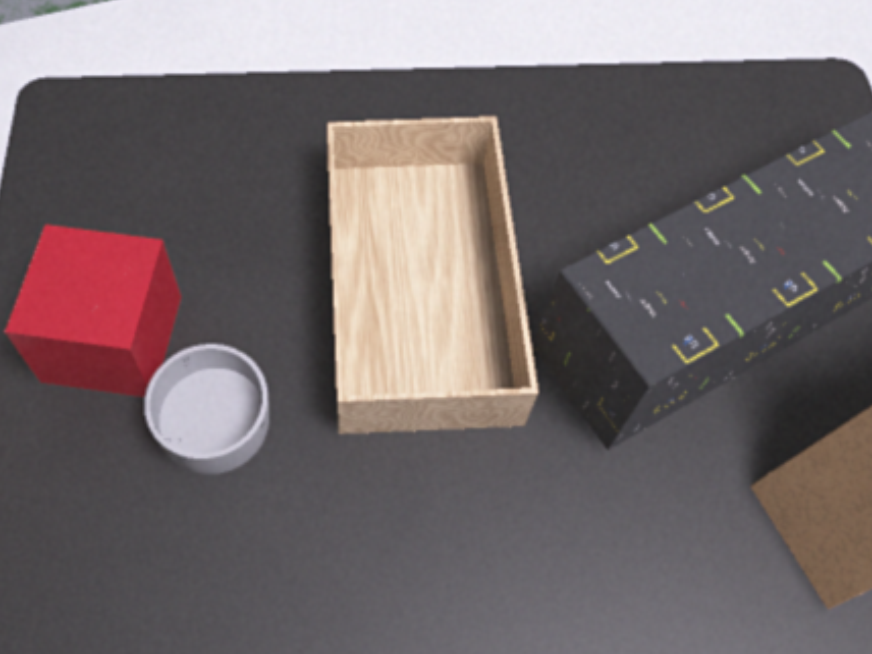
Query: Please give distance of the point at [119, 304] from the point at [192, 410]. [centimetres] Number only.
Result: 6.5
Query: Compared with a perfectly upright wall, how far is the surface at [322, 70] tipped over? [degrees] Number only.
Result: 88
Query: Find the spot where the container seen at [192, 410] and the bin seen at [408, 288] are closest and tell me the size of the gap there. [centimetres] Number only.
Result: 3.2
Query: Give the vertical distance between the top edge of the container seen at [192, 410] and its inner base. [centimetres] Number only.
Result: 2.1
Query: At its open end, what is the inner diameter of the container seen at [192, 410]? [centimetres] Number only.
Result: 5.1
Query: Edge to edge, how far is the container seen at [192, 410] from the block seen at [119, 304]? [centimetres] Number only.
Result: 0.4
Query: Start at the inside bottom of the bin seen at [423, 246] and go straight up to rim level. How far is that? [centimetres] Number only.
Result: 3.7
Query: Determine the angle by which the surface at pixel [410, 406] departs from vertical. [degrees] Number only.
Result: 2
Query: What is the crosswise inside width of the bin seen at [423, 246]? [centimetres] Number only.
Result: 8.3
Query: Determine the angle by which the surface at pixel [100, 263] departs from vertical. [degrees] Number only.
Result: 90
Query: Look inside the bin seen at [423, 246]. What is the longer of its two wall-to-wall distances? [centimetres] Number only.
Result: 15.0
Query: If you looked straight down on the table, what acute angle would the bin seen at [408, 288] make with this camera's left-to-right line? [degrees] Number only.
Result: 85
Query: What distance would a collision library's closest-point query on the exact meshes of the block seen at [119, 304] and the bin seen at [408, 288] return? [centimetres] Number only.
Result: 7.9
